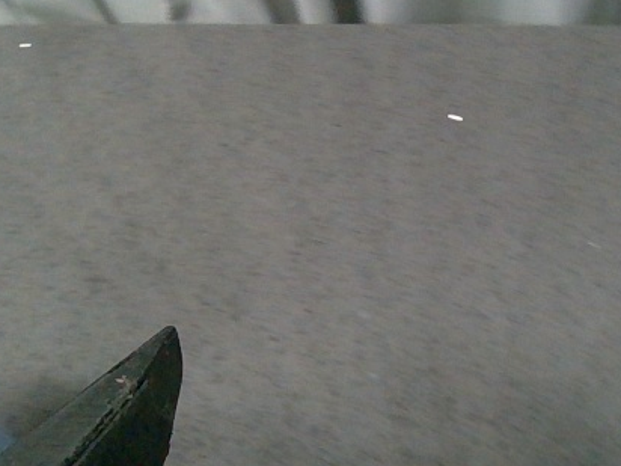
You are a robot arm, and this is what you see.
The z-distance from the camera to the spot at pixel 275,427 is 31.8 cm.
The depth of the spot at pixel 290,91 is 46.0 cm.
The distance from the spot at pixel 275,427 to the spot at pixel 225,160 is 19.6 cm.
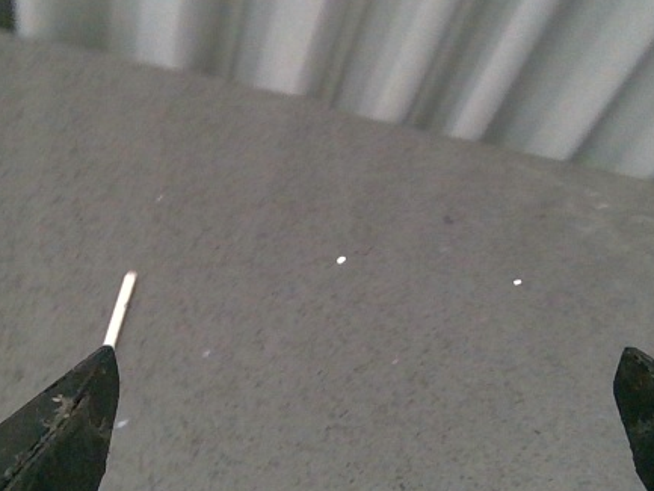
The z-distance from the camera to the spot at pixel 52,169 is 45.4 cm.
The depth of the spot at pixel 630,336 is 52.7 cm.
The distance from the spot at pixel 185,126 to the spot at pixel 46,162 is 13.2 cm.
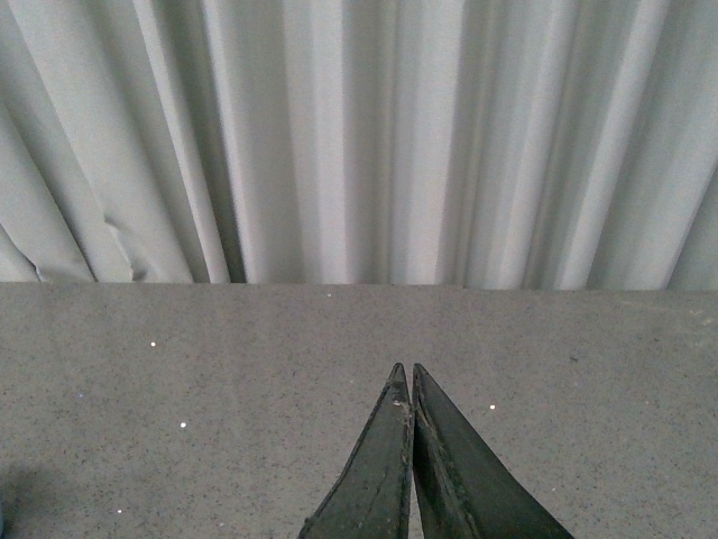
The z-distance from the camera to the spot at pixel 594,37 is 52.0 cm.
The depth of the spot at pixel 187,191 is 60.1 cm.
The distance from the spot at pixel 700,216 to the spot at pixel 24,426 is 85.2 cm.
